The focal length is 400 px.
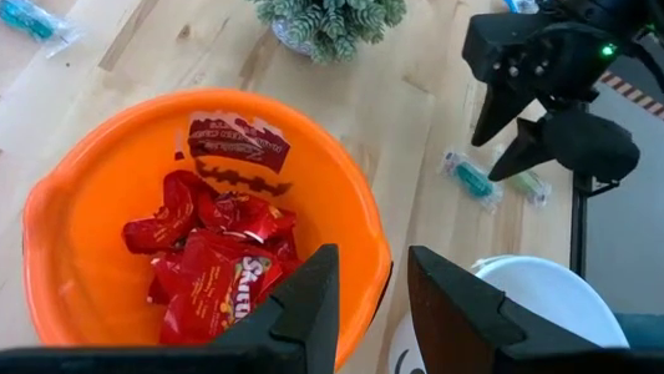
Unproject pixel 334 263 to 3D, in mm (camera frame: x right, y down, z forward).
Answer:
(1, 18, 93)

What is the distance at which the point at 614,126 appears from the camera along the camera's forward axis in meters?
0.276

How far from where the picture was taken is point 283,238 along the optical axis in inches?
11.55

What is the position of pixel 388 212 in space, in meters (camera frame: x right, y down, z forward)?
(0.052, 0.024, 0.376)

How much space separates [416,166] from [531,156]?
108 mm

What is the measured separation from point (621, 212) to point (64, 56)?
189.4 cm

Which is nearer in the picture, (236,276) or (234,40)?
(236,276)

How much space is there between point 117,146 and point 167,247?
3.15 inches

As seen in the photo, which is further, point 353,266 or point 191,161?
point 191,161

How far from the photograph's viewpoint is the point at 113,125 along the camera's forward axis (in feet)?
0.655

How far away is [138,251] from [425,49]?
0.365 metres

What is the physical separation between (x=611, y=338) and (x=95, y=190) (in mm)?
333

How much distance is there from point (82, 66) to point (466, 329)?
380 mm

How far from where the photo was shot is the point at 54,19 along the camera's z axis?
34.7 centimetres

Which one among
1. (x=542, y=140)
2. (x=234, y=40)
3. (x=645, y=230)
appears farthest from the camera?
(x=645, y=230)

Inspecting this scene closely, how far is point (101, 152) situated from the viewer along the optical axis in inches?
7.84

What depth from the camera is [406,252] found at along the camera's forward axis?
36.9cm

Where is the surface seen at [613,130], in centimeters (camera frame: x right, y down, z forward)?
(19.4, -3.9, 27.3)

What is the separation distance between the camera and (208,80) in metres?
0.370

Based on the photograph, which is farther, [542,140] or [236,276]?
[542,140]

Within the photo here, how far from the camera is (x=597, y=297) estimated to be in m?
0.269

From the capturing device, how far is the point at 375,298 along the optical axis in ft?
0.678

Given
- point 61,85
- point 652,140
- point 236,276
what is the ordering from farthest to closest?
point 652,140 > point 61,85 > point 236,276
